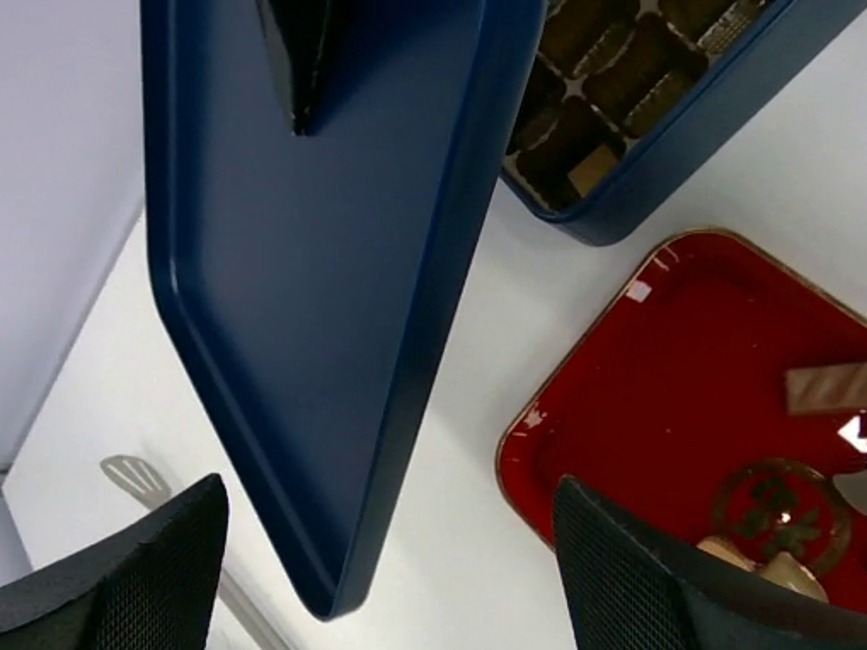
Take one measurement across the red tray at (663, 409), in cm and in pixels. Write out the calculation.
Actual span: about 12.1 cm
Edges: (724, 534), (785, 267)
Span in pixels = sqrt((785 - 724)^2 + (534 - 267)^2) = 274 px
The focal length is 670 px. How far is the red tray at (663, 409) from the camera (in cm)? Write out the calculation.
Distance = focal length * actual span / span in pixels = 670 * 12.1 / 274 = 29.6 cm
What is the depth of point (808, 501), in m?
0.284
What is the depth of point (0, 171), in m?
0.523
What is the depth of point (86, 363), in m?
0.645
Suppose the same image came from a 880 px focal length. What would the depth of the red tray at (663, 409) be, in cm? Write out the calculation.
Distance = focal length * actual span / span in pixels = 880 * 12.1 / 274 = 38.9 cm
